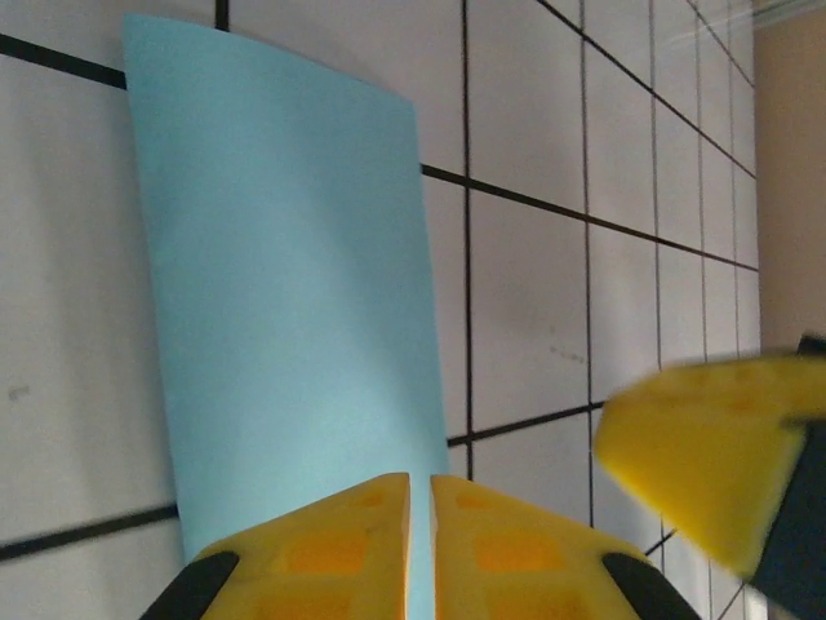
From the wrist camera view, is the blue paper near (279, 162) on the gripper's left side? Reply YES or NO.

YES

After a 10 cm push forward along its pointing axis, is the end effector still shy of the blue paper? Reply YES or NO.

NO

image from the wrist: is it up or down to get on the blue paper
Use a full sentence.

The gripper, to aim squarely at the blue paper, must move in the image up.

